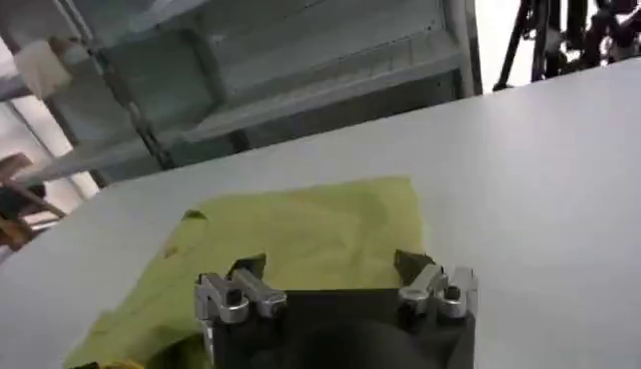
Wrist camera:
Input: In three-dimensional space, how far apart are pixel <550, 242> and pixel <98, 253>? Report lengths in centimeters. Number only.
Output: 48.9
Input: In three-dimensional space, how far apart are pixel <198, 192> and pixel <598, 62>? Report lengths in centimeters. Number only.
Output: 104.2
Input: In three-dimensional space, how far apart are pixel <290, 97> and pixel <558, 258>? Report lengths in centimeters. Number only.
Output: 95.0
Input: Camera distance of pixel <577, 43>? Report lengths in centimeters. Number only.
Output: 78.9
